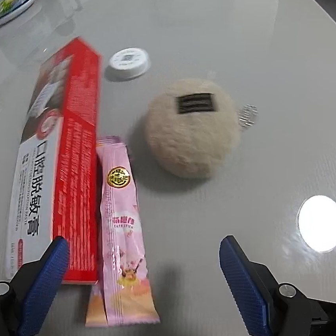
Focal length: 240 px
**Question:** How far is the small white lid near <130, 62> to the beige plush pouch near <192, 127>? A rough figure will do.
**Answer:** The vector from the small white lid near <130, 62> to the beige plush pouch near <192, 127> has a length of 12 centimetres.

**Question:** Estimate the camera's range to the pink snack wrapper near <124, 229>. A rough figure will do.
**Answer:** The distance from the camera to the pink snack wrapper near <124, 229> is 14 centimetres.

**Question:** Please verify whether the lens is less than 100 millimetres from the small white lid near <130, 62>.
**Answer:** No.

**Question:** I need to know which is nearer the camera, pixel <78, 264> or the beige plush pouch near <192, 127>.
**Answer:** Weighing pixel <78, 264> against the beige plush pouch near <192, 127> for camera distance, the nearer is pixel <78, 264>.

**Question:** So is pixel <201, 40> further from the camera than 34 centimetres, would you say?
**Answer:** No.

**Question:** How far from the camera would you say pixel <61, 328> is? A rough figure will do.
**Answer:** The distance between the lens and pixel <61, 328> is 13 centimetres.

